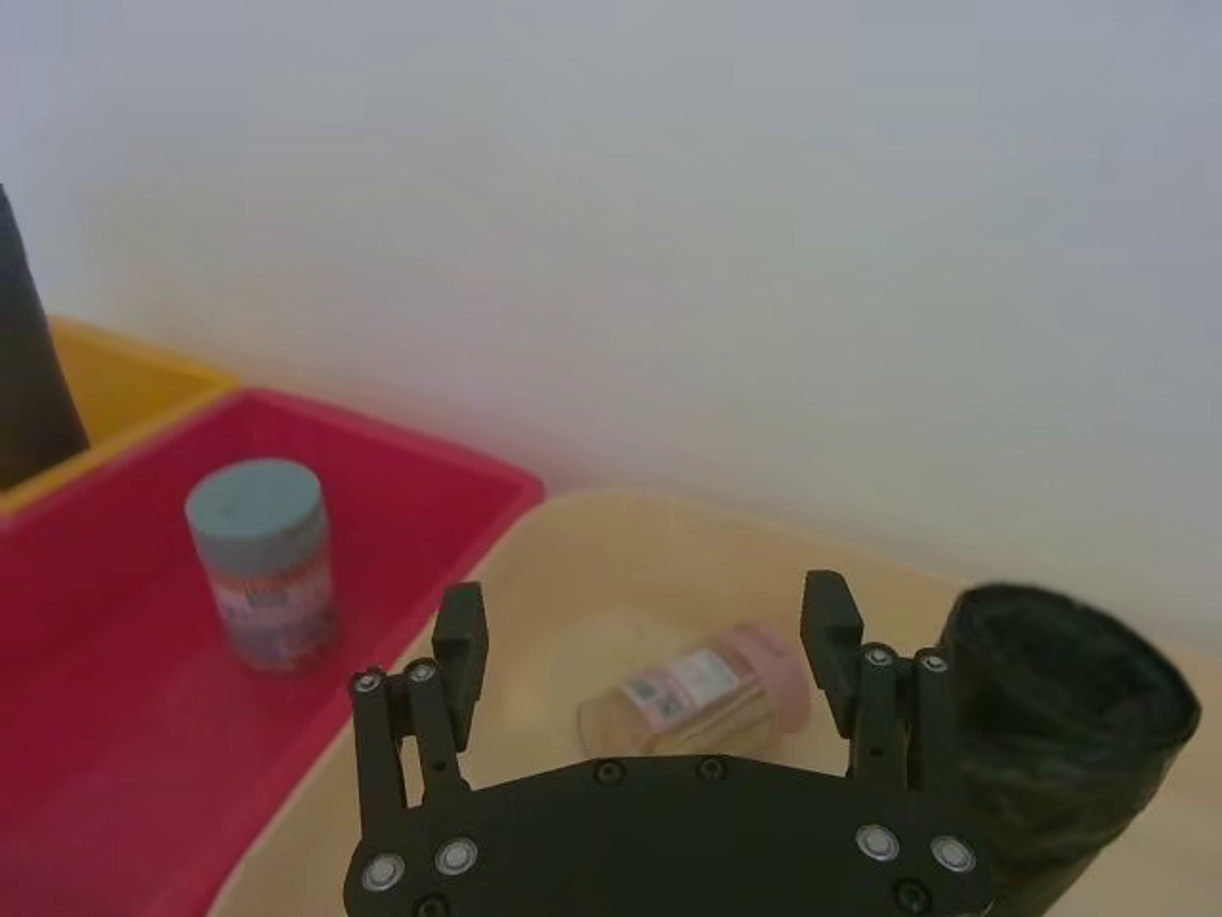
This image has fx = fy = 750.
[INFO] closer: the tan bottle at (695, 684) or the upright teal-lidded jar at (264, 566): the tan bottle
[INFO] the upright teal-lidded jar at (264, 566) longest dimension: 8.6 centimetres
